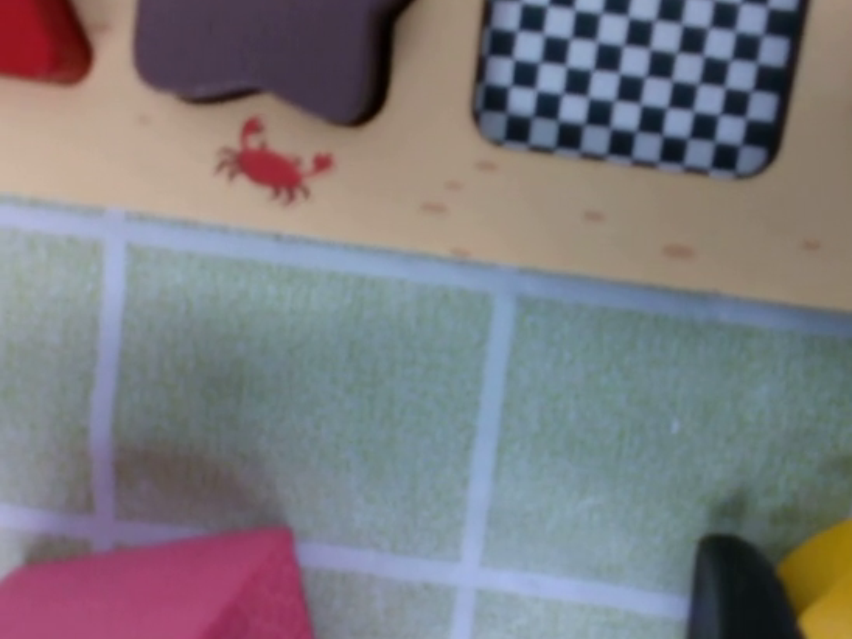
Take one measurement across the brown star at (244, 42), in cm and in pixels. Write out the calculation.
True size: about 2.8 cm
Edge pixels: (136, 42), (389, 42)
Size in pixels = 389 - 136 = 253 px
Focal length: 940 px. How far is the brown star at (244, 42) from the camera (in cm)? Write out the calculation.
Depth = focal length * true size / size in pixels = 940 * 2.8 / 253 = 10.4 cm
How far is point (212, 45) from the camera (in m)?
0.10
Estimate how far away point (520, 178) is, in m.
0.11
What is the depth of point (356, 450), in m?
0.13
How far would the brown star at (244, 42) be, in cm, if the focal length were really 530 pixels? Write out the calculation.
Depth = focal length * true size / size in pixels = 530 * 2.8 / 253 = 5.9 cm
